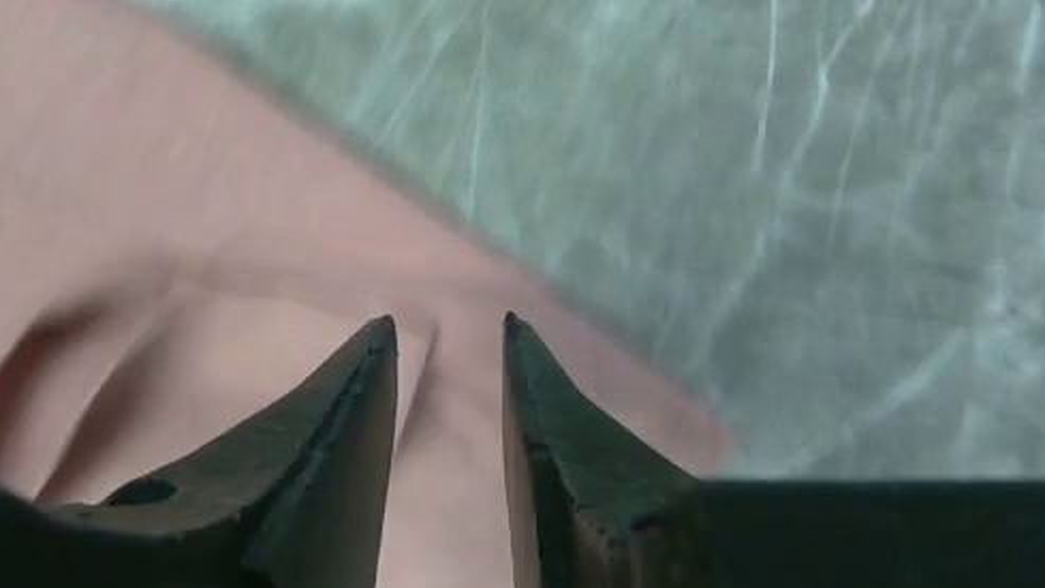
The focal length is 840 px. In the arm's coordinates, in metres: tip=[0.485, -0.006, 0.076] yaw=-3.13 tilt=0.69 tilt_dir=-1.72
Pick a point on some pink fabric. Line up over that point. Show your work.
Pink fabric: pixel (67, 251)
Where the gripper would land: (427, 267)
Gap right in the image ≈ -0.083 m
Gap up in the image ≈ 0.007 m
Image right, in the arm's axes = (cos(yaw), sin(yaw)) = (cos(-3.13), sin(-3.13)) = (-1.000, -0.012)
Image up, in the arm's axes = (-sin(yaw), cos(yaw)) = (0.012, -1.000)
Move = gap right × image right + gap up × image up = -0.083 × (-1.000, -0.012) + 0.007 × (0.012, -1.000) = (0.083, -0.006) m
Target = tip + move = (0.485, -0.006) + (0.083, -0.006) = (0.568, -0.012) m
Distance to move = √(0.083² + (-0.006)²) = 0.083 m
Already lined up (within 0.02 m)? 0.083 ≥ 0.02, so no
